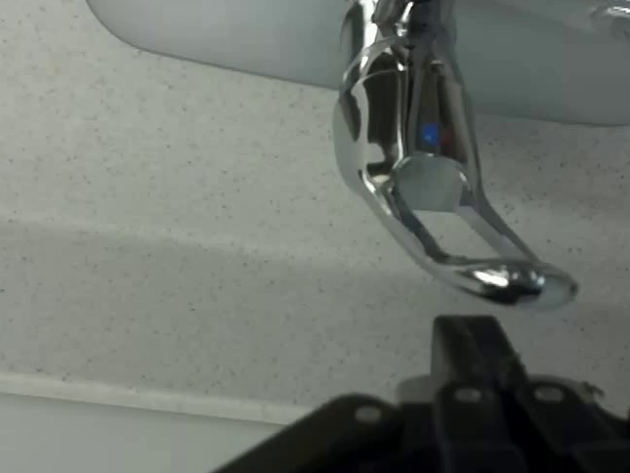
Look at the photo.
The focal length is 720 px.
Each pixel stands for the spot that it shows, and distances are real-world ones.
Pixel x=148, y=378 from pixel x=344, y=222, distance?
About 0.127 m apart.
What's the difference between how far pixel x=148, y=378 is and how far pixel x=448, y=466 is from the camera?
Something like 0.223 m.
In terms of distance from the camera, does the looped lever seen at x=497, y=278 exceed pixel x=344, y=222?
No
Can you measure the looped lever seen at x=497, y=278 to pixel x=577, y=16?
It comes to 0.178 m.
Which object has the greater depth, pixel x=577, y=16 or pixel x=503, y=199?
Looks like pixel x=503, y=199.
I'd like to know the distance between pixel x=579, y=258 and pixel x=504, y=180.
Somewhere around 0.070 m.
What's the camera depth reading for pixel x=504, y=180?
Roughly 0.349 m.
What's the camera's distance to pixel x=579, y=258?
Looks like 0.381 m.
